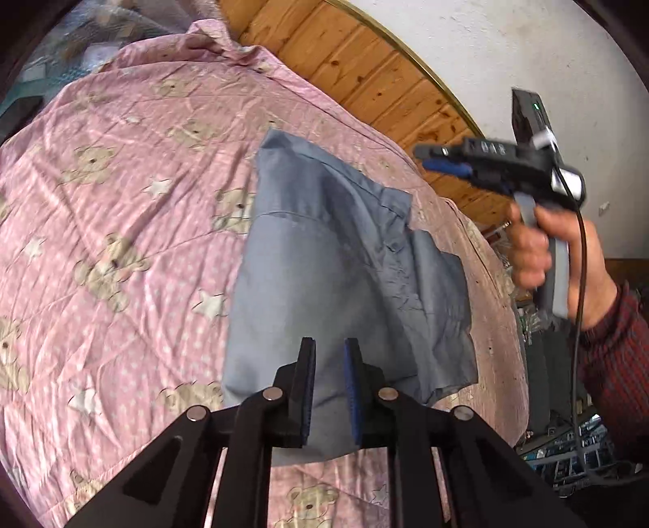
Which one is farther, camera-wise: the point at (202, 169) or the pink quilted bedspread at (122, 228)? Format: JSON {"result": "point at (202, 169)"}
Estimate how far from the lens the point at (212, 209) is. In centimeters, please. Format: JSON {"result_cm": 17.5}
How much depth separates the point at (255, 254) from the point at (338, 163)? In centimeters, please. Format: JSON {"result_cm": 9.4}
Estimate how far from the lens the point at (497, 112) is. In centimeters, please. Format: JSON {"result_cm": 42.9}
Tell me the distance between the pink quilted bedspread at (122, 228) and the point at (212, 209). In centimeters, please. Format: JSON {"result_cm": 7.3}
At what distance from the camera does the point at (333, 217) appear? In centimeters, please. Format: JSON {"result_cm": 22.1}
